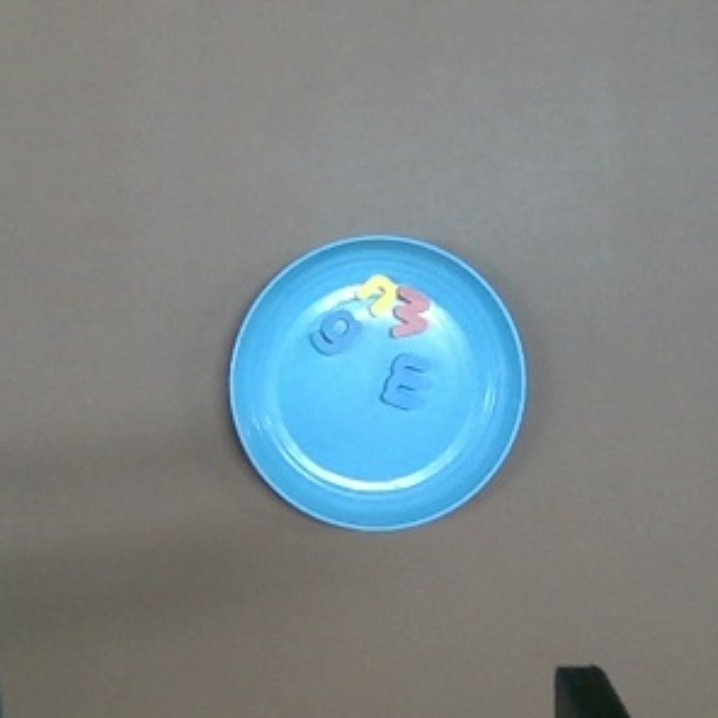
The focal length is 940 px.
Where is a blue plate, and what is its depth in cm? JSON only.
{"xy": [377, 367], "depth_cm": 64.3}
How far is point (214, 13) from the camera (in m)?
0.633
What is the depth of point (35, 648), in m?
0.650
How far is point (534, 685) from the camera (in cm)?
66.3
